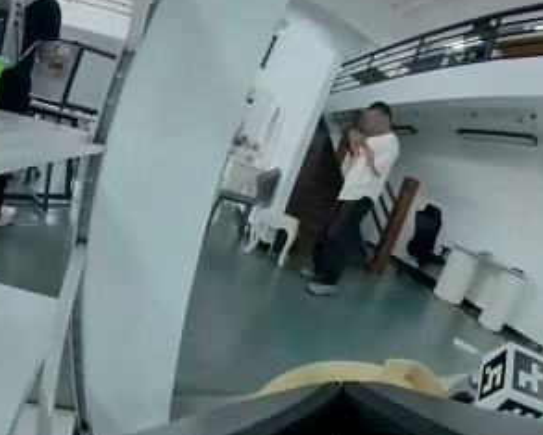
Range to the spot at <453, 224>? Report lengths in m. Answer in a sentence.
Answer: Seen from the camera, the spot at <453, 224> lies at a depth of 3.54 m.
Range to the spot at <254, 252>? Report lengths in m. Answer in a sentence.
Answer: Seen from the camera, the spot at <254, 252> lies at a depth of 2.65 m.
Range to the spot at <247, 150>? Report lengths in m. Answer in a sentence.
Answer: Seen from the camera, the spot at <247, 150> lies at a depth of 3.87 m.
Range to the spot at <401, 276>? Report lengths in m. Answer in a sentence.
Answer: Seen from the camera, the spot at <401, 276> lies at a depth of 3.50 m.
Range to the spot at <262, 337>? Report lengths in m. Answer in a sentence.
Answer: Seen from the camera, the spot at <262, 337> lies at a depth of 1.38 m.
